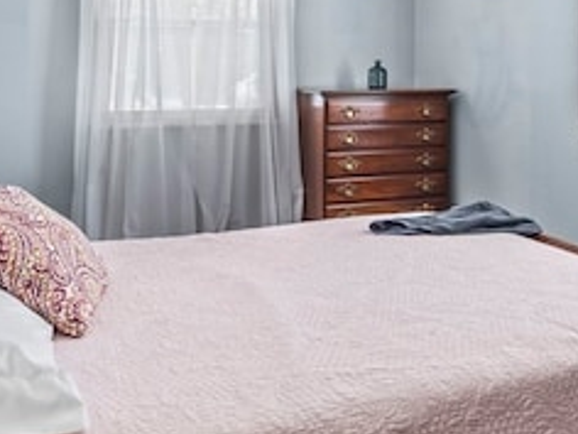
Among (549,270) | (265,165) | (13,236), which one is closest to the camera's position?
(13,236)

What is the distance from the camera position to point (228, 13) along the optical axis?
419cm

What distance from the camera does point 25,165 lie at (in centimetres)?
409

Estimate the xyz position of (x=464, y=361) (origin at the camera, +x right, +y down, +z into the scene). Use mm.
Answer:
(378, 298, 1619)

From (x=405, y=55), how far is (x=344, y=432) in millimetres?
3698

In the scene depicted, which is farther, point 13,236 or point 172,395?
point 13,236

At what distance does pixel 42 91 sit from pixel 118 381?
115 inches

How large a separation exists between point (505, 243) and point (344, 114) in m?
1.72

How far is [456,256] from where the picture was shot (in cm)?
242

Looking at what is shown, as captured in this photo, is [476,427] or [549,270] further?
[549,270]

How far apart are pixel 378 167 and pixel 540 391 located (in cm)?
272

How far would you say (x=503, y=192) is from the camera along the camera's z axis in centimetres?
401

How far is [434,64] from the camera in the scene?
454 centimetres

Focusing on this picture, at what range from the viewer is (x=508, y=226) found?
2.74 metres

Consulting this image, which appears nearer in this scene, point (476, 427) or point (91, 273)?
point (476, 427)

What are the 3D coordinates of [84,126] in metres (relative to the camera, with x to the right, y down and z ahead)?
(-1.13, -0.52, 4.05)

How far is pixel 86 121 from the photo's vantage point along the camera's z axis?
13.3 ft

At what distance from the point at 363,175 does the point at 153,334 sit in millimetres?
2569

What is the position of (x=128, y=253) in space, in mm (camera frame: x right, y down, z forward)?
(-532, 108, 2510)

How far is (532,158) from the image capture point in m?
3.76

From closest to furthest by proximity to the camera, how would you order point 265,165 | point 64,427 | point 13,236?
1. point 64,427
2. point 13,236
3. point 265,165

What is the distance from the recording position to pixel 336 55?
460 centimetres

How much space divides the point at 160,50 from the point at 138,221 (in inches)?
38.5
